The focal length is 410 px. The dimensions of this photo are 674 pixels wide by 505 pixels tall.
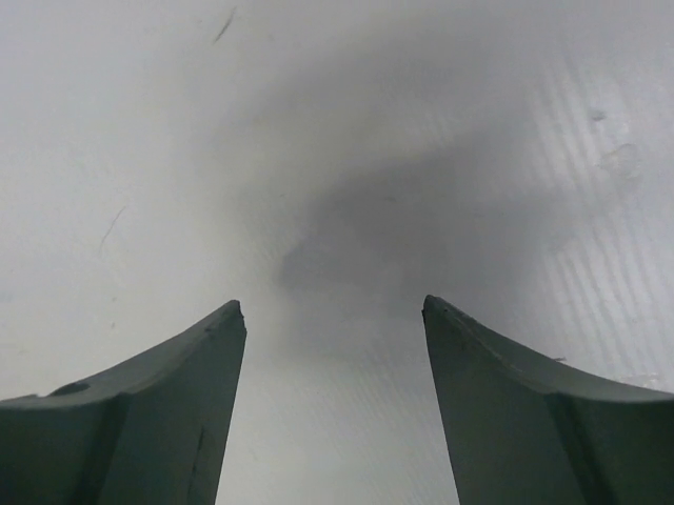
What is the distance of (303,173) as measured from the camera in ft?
0.52

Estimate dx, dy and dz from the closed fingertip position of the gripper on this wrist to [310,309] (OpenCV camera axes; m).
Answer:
(-0.011, 0.005, 0.027)

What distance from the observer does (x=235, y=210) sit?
0.571 feet

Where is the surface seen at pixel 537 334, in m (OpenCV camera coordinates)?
(0.072, 0.027, 0.148)

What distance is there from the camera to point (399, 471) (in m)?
0.18

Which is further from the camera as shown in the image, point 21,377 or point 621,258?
point 21,377

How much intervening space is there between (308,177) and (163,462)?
10.9 centimetres

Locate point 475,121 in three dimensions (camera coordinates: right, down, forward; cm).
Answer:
(4.5, -4.5, 13.5)

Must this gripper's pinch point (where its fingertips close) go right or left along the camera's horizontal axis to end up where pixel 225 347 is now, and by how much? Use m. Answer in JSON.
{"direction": "left", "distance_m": 0.032}

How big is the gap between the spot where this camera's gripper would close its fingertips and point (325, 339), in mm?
34

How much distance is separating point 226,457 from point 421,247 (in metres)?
0.16

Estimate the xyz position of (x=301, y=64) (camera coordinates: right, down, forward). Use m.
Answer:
(-0.013, -0.070, 0.148)

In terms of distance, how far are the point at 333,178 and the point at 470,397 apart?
0.09 m

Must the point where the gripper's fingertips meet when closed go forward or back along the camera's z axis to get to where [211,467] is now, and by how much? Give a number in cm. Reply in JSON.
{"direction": "back", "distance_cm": 4.2}

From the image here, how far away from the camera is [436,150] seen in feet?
0.47

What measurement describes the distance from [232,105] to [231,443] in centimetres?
16.7

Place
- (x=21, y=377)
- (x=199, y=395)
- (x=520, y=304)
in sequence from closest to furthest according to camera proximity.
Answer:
(x=199, y=395), (x=520, y=304), (x=21, y=377)

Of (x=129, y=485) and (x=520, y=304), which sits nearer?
(x=129, y=485)

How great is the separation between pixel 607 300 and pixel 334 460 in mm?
137

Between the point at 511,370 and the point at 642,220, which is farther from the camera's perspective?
the point at 642,220

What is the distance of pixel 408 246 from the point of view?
0.15 metres

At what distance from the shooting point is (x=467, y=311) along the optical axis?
154 mm

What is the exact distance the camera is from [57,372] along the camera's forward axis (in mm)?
246

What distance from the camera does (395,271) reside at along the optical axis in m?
0.16

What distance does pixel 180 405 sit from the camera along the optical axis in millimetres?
87

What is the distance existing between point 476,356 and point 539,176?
0.07m

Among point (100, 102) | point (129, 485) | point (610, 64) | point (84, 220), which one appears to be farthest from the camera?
point (84, 220)
